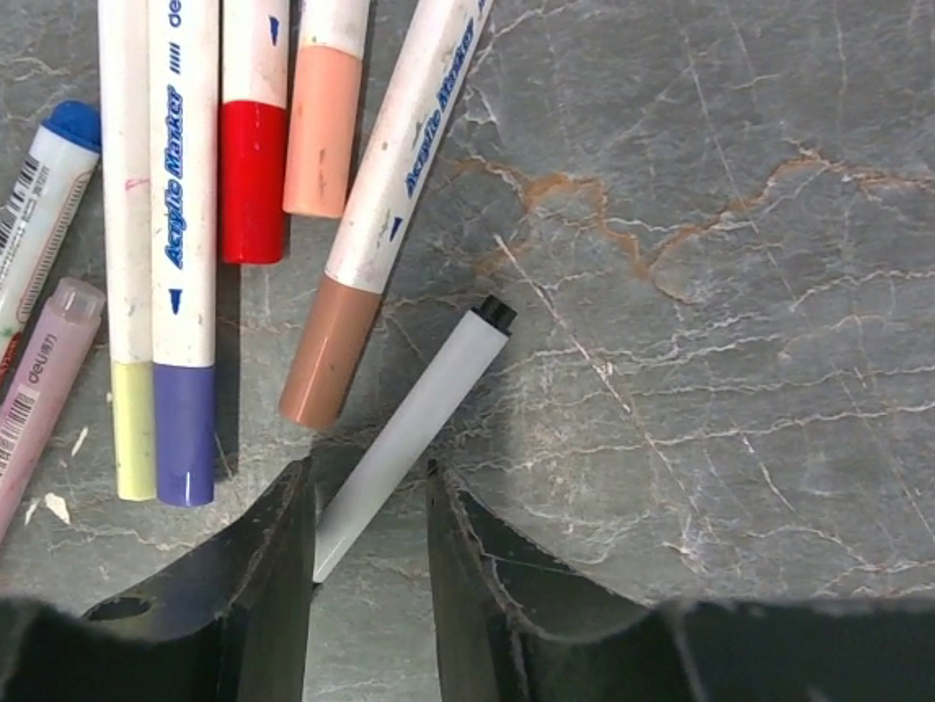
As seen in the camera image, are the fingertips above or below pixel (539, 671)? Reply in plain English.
The fingertips appear above pixel (539, 671) in the camera image.
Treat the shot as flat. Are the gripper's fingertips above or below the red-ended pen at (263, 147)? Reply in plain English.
The gripper's fingertips appear below the red-ended pen at (263, 147) in the shot.
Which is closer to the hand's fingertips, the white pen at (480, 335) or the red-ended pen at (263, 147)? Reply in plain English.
Nearer: the white pen
